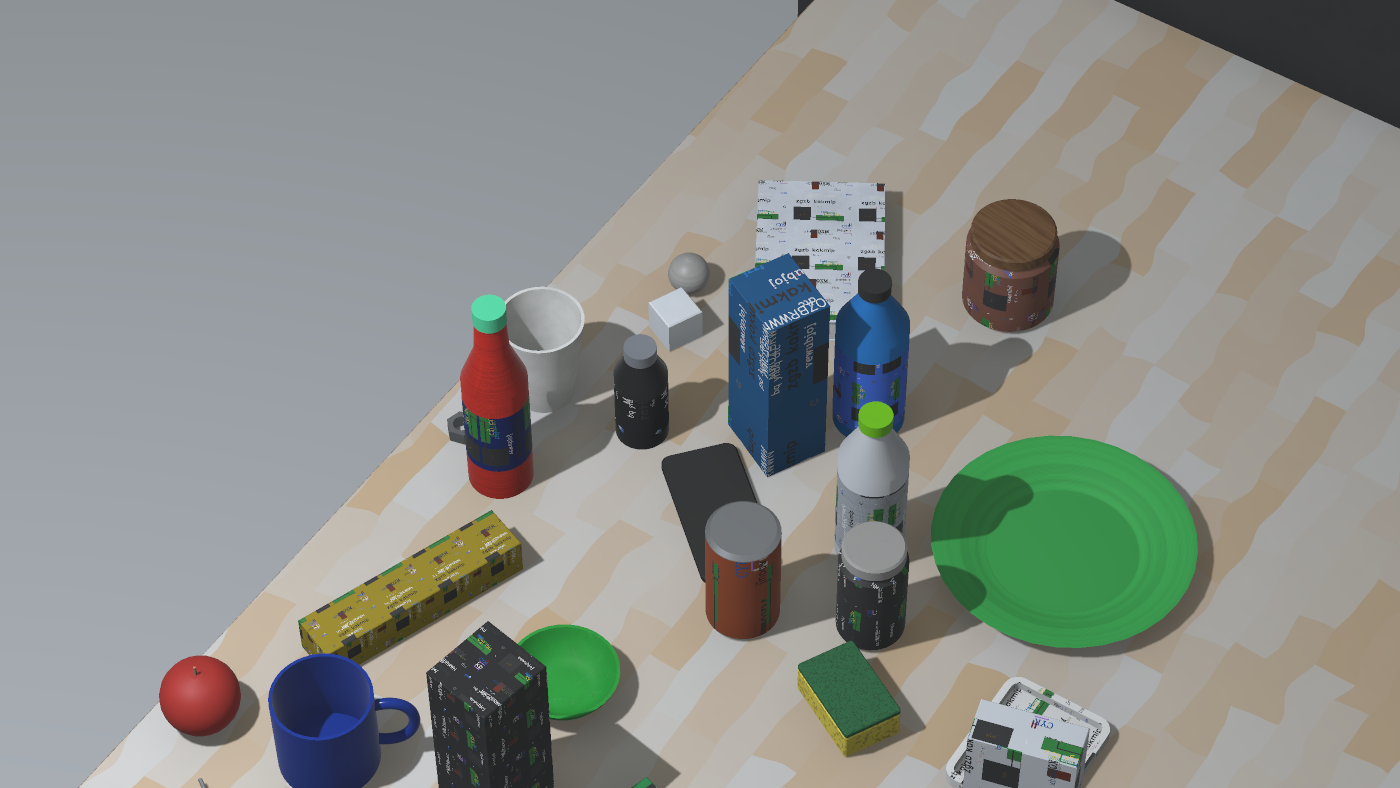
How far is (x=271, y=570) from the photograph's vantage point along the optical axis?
4.25 metres

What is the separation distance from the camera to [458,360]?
445.6 cm

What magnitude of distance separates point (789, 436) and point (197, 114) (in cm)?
169.7

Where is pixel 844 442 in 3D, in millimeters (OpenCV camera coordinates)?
(126, 42, 3134)

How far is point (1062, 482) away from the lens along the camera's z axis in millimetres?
3273

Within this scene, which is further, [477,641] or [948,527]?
[948,527]

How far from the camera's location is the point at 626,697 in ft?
10.27

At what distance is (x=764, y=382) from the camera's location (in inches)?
125.61

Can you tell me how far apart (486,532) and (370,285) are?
138.3 centimetres

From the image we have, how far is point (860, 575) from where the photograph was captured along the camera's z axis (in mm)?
3079

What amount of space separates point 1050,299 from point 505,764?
2.494 feet

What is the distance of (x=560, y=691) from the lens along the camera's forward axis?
3.13 metres

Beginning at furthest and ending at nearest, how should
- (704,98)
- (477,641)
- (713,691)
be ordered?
1. (704,98)
2. (713,691)
3. (477,641)

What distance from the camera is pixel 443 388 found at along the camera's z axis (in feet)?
14.53

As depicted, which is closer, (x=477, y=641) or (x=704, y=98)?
(x=477, y=641)

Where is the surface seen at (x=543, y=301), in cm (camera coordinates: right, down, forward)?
(-14.4, -8.5, 331.1)

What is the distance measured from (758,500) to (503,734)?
443 millimetres

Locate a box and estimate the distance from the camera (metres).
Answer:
(414, 591), 3.156 metres
